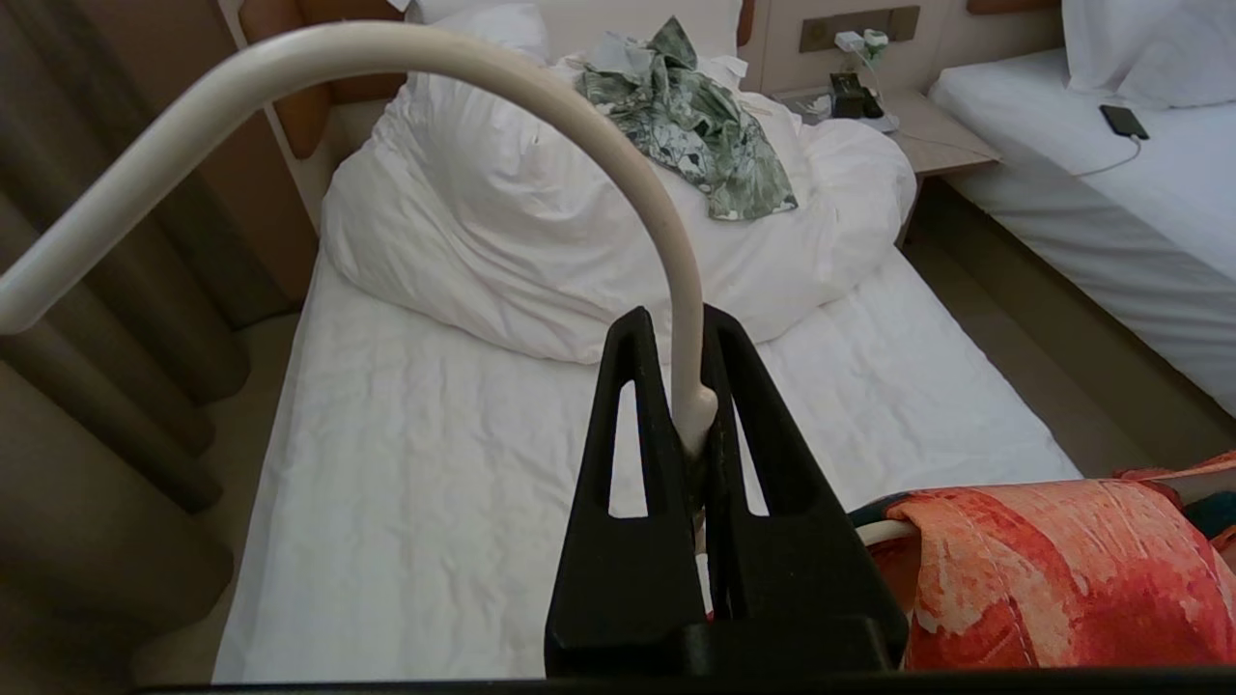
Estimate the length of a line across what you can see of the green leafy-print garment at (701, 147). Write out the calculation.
True size: about 36.4 cm
Edges: (616, 40), (758, 218)
Apparent size = sqrt((758 - 616)^2 + (218 - 40)^2) = 228 px
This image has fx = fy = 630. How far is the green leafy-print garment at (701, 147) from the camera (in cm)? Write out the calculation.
Depth = focal length * true size / apparent size = 630 * 36.4 / 228 = 100.6 cm
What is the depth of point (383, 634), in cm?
77.0
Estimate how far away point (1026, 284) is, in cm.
182.7
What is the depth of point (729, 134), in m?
0.972
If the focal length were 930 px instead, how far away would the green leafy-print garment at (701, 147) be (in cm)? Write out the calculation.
Depth = focal length * true size / apparent size = 930 * 36.4 / 228 = 148.5 cm
